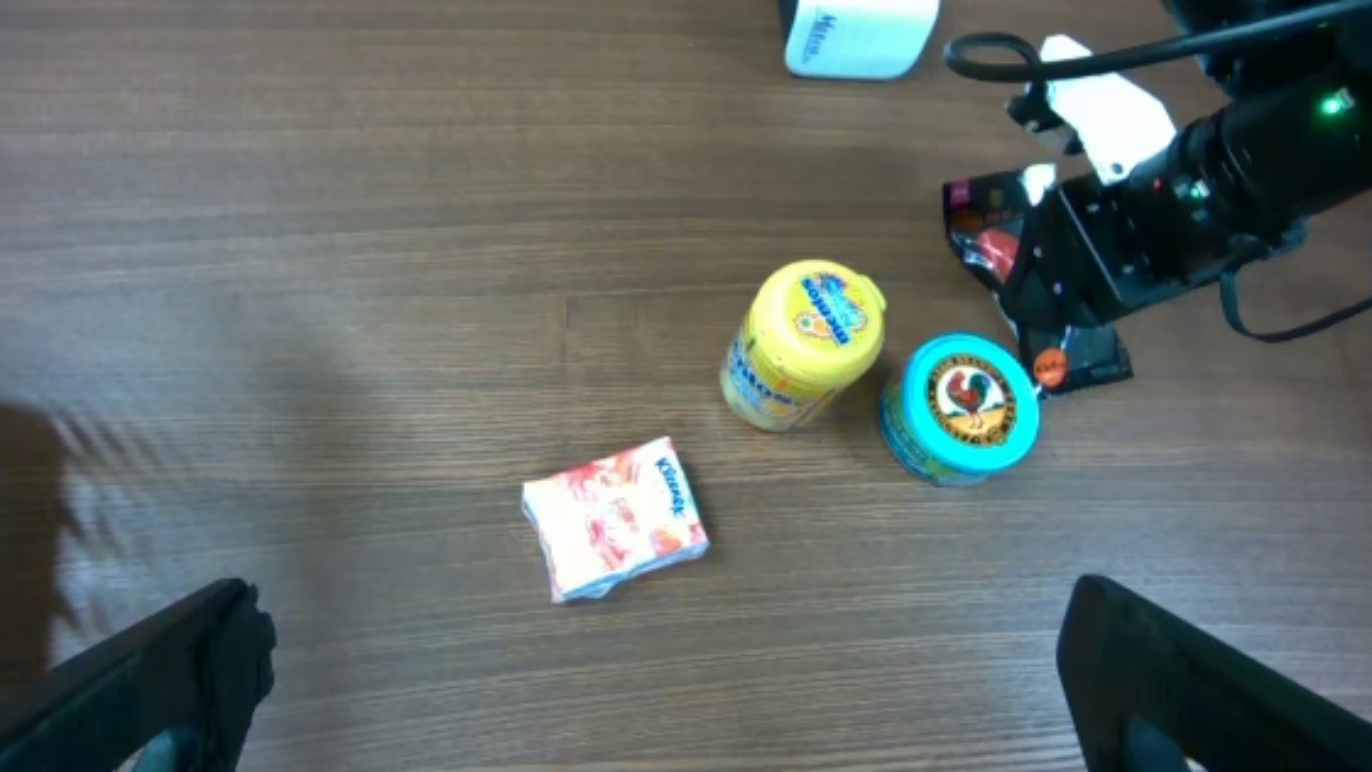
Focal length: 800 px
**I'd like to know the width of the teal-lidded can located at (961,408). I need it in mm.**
80mm

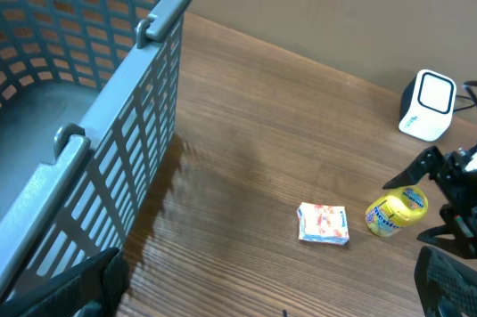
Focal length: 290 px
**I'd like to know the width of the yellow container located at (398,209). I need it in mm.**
51mm

